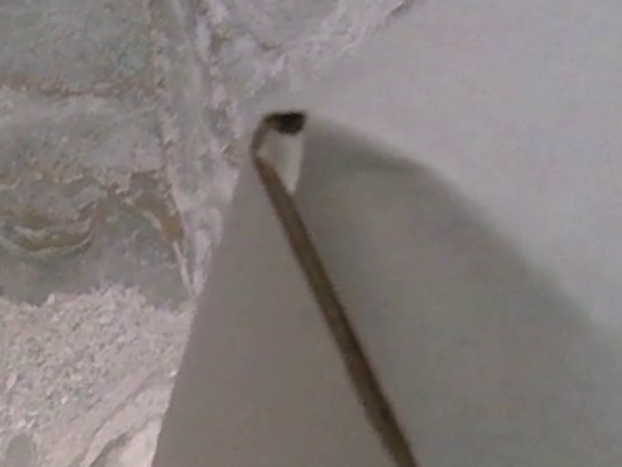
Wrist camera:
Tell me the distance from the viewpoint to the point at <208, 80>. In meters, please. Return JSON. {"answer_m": 0.331}
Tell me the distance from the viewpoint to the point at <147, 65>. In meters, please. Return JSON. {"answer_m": 0.306}
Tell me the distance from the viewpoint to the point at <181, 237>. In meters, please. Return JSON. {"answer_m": 0.308}
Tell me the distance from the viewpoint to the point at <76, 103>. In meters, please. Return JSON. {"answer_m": 0.277}
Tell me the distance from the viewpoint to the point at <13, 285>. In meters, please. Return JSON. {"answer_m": 0.248}
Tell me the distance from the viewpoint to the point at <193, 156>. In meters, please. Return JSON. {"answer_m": 0.319}
